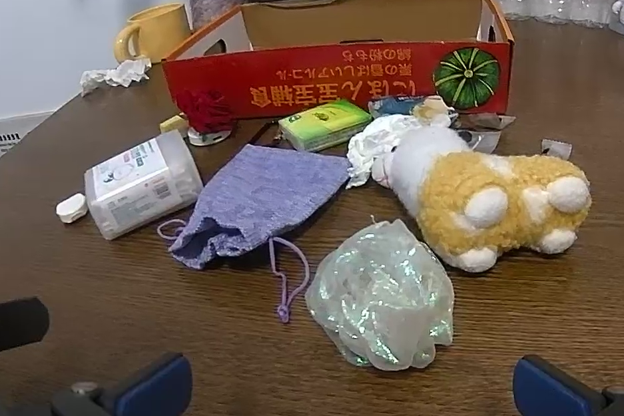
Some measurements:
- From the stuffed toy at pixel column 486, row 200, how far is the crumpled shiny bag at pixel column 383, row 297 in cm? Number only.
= 8.2
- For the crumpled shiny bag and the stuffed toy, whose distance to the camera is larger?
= stuffed toy
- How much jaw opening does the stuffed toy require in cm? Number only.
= 6.4
